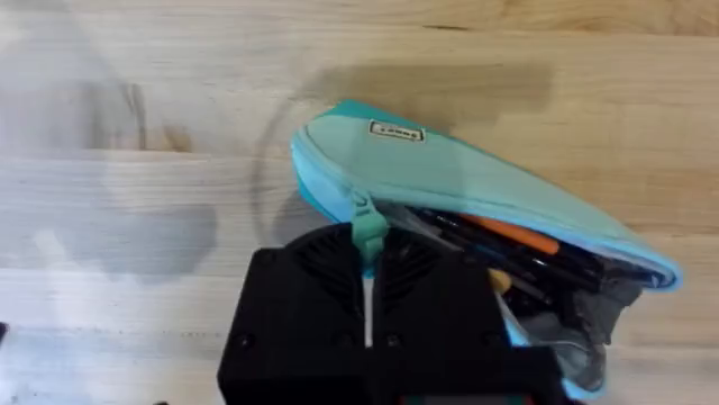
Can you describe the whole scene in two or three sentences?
A black gripper reaches in from the bottom of the view and holds the zipper pull of a light teal pencil case. The case is partly open, showing dark pens and an orange item inside. It rests on a light wooden surface with some shadows and reflections.

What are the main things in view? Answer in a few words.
Gripper, pencil case, pens, wooden surface

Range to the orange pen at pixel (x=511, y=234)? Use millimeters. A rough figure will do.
249mm

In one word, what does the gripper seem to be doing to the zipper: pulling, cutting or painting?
Pulling

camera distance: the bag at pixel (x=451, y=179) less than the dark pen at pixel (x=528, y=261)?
Yes

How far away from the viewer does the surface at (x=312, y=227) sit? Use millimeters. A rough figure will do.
299mm

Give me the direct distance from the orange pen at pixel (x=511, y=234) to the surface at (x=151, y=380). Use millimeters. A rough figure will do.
290mm

